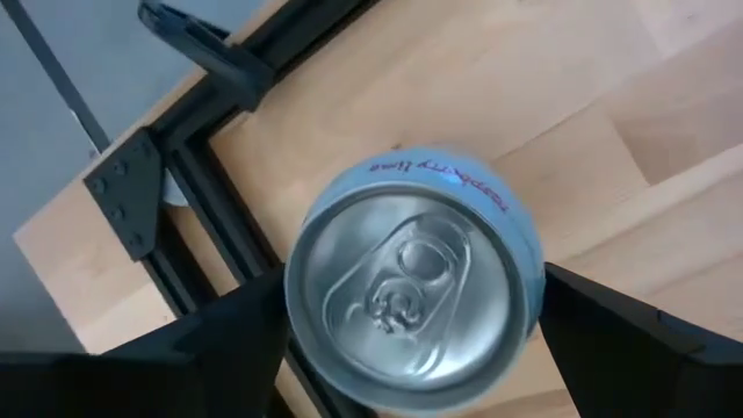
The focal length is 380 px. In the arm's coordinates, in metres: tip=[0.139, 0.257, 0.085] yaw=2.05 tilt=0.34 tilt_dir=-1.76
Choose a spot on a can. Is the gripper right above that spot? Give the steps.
Can: at (413, 276)
Going straight down, the gripper lands at: (409, 278)
Error right in the picture ≈ 0.005 m
Error up in the picture ≈ 0.008 m
Picture right, in the arm's axes = (cos(yaw), sin(yaw)) = (cos(2.05), sin(2.05)) = (-0.461, 0.887)
Picture up, in the arm's axes = (-sin(yaw), cos(yaw)) = (-0.887, -0.461)
Move = error right × picture right + error up × picture up = 0.005 × (-0.461, 0.887) + 0.008 × (-0.887, -0.461) = (-0.009, 0.001) m
New position = tip + move = (0.139, 0.257) + (-0.009, 0.001) = (0.130, 0.258) m
Length of the move = √((-0.009)² + 0.001²) = 0.009 m
Lined up (within 0.02 m)? 0.009 < 0.02, so yes
